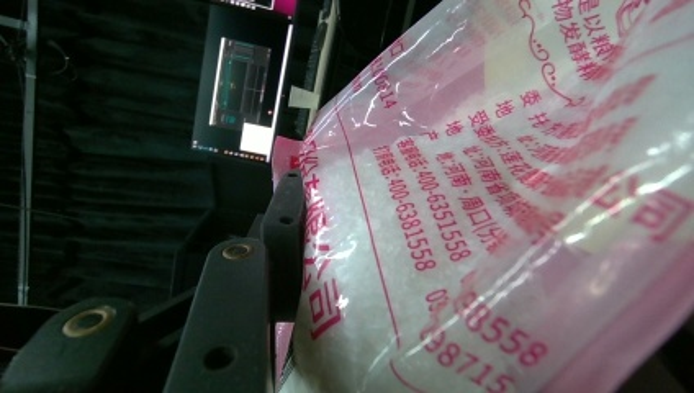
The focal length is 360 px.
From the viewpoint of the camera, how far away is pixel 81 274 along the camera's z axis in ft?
7.345

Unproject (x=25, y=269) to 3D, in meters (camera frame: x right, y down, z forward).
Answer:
(-2.017, 0.456, 2.212)

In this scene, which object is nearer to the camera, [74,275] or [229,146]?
[229,146]

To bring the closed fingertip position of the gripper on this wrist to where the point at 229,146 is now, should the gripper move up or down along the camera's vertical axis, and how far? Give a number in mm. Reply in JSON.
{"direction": "up", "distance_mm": 268}

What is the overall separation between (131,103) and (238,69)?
81.0 centimetres

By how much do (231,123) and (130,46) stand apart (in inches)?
34.59

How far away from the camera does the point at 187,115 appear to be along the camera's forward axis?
2149mm

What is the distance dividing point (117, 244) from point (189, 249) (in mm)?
1031

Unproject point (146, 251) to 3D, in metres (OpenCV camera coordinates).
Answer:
(-1.272, 0.347, 2.245)

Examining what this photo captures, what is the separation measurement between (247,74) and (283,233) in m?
1.884

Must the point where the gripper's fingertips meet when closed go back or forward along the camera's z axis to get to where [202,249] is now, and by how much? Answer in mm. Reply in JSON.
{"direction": "forward", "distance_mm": 1478}

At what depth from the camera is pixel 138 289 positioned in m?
2.272

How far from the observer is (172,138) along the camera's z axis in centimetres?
216.3

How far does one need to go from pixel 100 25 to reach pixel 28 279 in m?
1.630

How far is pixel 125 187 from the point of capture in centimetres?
218.2

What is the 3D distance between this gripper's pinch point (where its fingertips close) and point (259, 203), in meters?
1.897

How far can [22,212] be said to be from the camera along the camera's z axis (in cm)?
215.4

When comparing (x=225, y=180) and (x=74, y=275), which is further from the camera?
(x=74, y=275)

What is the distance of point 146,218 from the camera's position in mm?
2217

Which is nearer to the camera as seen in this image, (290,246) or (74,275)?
(290,246)

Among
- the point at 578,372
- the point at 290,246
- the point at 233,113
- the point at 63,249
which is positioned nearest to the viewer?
the point at 578,372

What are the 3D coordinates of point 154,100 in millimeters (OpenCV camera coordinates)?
(-1155, -577, 2123)

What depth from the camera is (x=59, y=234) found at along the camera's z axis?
219.4cm

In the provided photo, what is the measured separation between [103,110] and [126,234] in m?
0.768

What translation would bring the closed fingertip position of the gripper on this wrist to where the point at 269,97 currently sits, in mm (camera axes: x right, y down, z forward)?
(-407, -516, 1705)

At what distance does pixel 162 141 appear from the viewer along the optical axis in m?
2.162

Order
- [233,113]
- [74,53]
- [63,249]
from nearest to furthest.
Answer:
[233,113] → [74,53] → [63,249]
